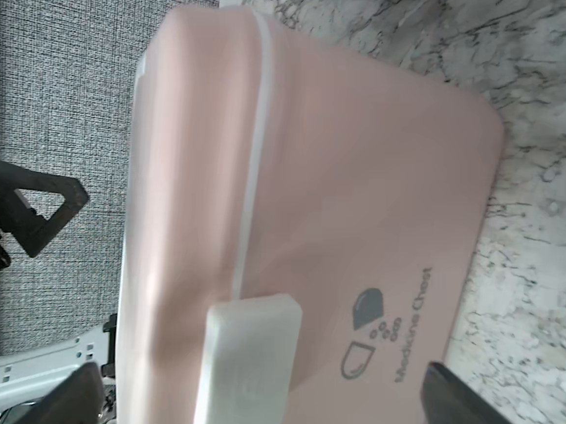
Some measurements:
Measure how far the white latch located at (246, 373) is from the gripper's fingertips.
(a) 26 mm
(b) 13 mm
b
